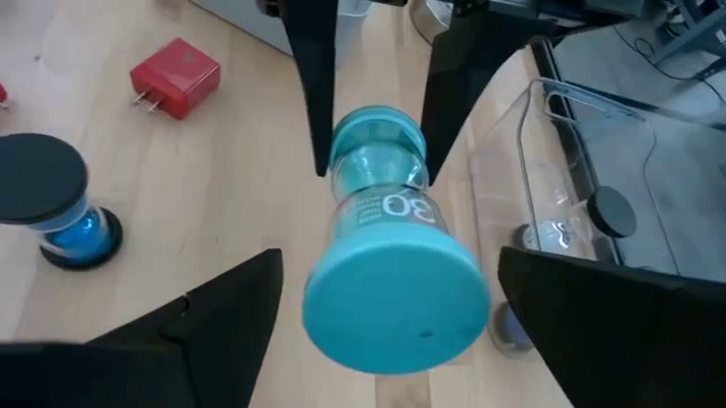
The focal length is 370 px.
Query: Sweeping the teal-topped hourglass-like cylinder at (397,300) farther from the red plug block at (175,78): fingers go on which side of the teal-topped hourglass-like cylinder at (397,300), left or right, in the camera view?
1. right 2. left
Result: 2. left
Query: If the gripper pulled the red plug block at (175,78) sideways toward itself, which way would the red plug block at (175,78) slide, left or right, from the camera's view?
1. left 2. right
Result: 2. right
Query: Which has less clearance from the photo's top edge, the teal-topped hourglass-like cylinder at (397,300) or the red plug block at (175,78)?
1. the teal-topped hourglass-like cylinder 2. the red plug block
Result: 2. the red plug block
